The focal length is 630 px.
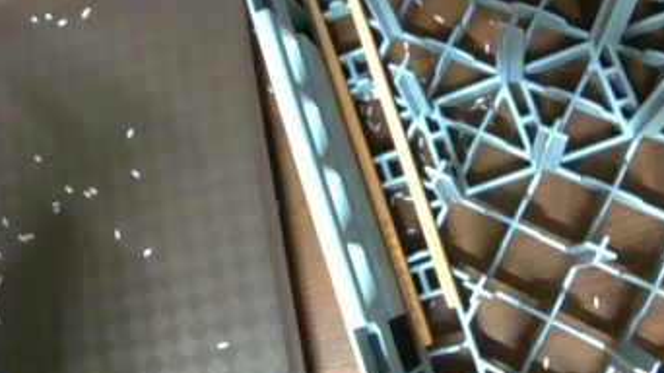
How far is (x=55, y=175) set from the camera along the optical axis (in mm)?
445

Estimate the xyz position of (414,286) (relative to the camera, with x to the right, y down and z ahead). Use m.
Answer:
(0.046, 0.056, 0.354)

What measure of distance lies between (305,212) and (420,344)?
4.19 inches

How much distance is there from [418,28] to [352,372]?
0.689ft

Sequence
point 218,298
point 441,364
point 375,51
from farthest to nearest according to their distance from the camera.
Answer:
point 218,298
point 375,51
point 441,364

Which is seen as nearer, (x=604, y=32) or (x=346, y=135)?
(x=604, y=32)

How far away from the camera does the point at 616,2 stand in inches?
11.59

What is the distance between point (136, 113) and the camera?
0.434 meters

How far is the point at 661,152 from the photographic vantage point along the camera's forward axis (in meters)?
0.339

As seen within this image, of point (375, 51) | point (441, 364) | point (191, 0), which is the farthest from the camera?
point (191, 0)

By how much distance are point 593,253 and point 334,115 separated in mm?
156

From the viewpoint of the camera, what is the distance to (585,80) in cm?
34.1

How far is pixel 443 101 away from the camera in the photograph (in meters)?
0.366

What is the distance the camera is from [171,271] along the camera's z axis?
41.1 centimetres

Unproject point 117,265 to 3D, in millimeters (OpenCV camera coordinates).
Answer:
(-144, 53, 422)

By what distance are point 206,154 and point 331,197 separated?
14.9 centimetres

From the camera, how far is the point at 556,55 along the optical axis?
13.84 inches

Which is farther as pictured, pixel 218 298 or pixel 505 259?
pixel 218 298

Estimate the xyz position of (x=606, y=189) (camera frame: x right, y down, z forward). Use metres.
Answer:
(0.144, 0.002, 0.331)

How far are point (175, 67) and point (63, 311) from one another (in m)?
0.184

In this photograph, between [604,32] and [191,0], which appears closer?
[604,32]

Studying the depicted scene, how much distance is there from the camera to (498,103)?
0.356m

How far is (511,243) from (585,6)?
5.52 inches
